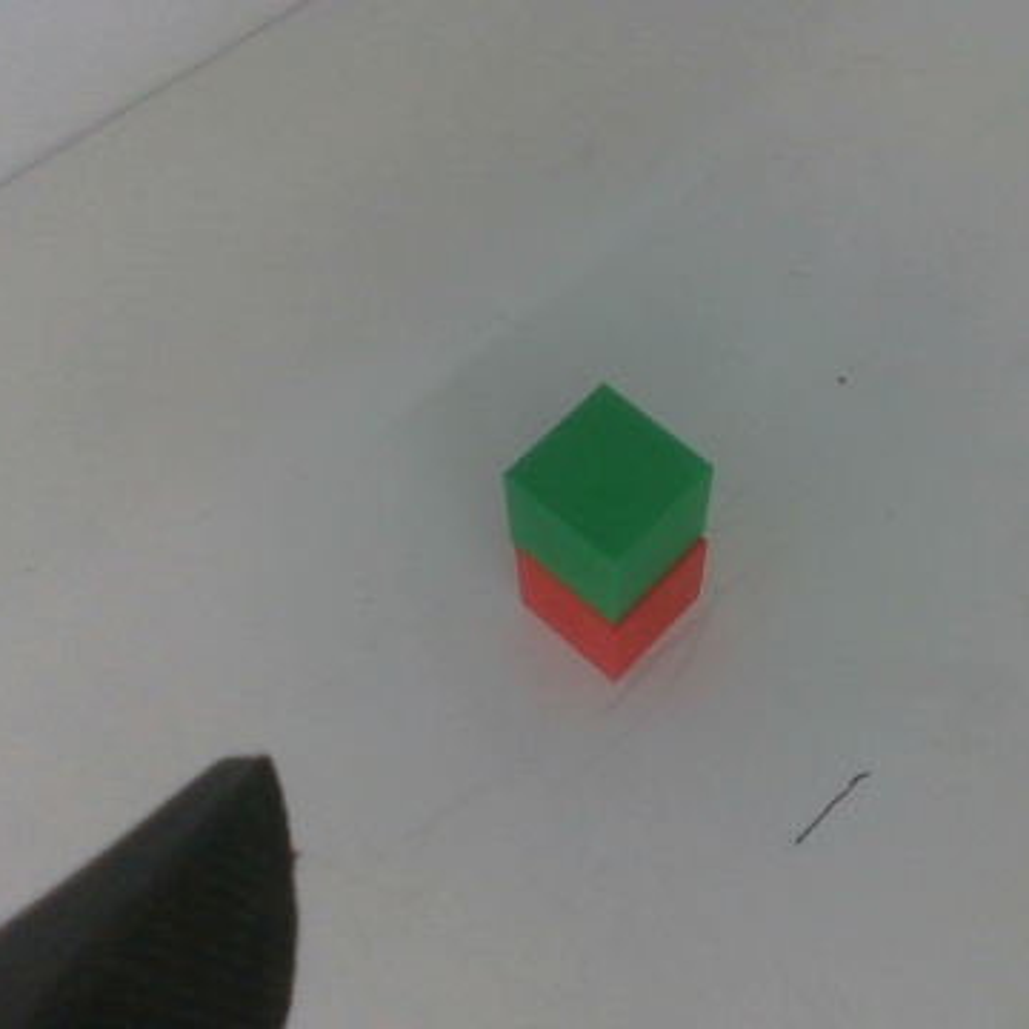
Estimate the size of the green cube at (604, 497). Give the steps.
Real span ≈ 6.5 cm
Edge pixels: (540, 440), (676, 562)
Apparent span = √((676 − 540)² + (562 − 440)²) = 183 px
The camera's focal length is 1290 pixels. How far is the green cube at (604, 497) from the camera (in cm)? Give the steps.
Distance = focal length × real span / apparent span = 1290 × 6.5 / 183 = 45.8 cm
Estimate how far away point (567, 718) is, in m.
0.497
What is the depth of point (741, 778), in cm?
48.5
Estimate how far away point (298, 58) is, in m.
0.689
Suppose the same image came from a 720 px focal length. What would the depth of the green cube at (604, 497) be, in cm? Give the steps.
Distance = focal length × real span / apparent span = 720 × 6.5 / 183 = 25.6 cm
